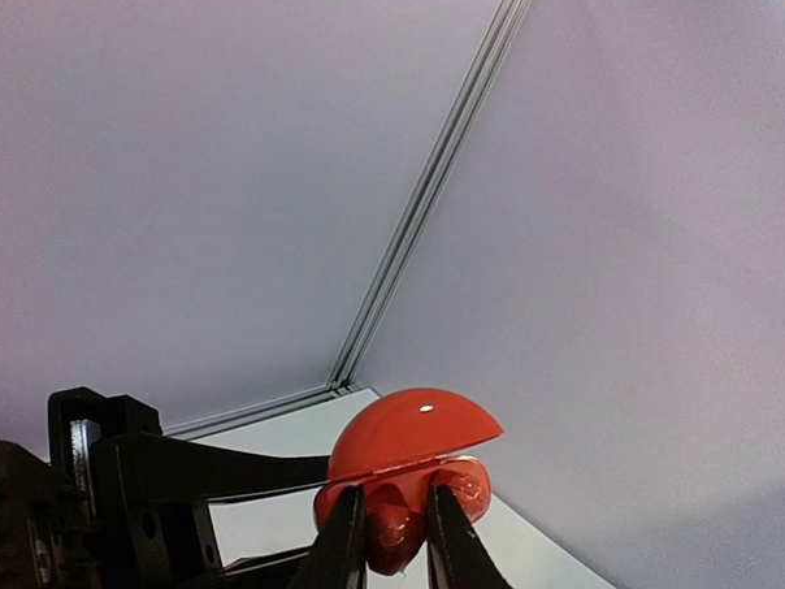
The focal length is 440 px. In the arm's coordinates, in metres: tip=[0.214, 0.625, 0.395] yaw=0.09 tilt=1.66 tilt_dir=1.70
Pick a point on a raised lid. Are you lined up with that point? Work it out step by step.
Raised lid: at (413, 436)
Going straight down, the gripper lands at: (394, 504)
Error right in the image ≈ -0.002 m
Error up in the image ≈ 0.006 m
Image right, in the arm's axes = (cos(yaw), sin(yaw)) = (cos(0.09), sin(0.09)) = (0.996, 0.090)
Image up, in the arm's axes = (-sin(yaw), cos(yaw)) = (-0.090, 0.996)
Move = error right × image right + error up × image up = -0.002 × (0.996, 0.090) + 0.006 × (-0.090, 0.996) = (-0.003, 0.006) m
New position = tip + move = (0.214, 0.625) + (-0.003, 0.006) = (0.211, 0.631) m
Distance to move = √((-0.003)² + 0.006²) = 0.007 m
Lined up (within 0.02 m)? 0.007 < 0.02, so yes
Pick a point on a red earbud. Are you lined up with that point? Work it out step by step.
Red earbud: at (394, 537)
Going straight down, the gripper lands at: (394, 504)
Error right in the image ≈ -0.001 m
Error up in the image ≈ -0.011 m
Image right, in the arm's axes = (cos(yaw), sin(yaw)) = (cos(0.09), sin(0.09)) = (0.996, 0.090)
Image up, in the arm's axes = (-sin(yaw), cos(yaw)) = (-0.090, 0.996)
Move = error right × image right + error up × image up = -0.001 × (0.996, 0.090) + (-0.011) × (-0.090, 0.996) = (0.000, -0.011) m
New position = tip + move = (0.214, 0.625) + (0.000, -0.011) = (0.214, 0.614) m
Distance to move = √(0.000² + (-0.011)²) = 0.011 m
Lined up (within 0.02 m)? 0.011 < 0.02, so yes
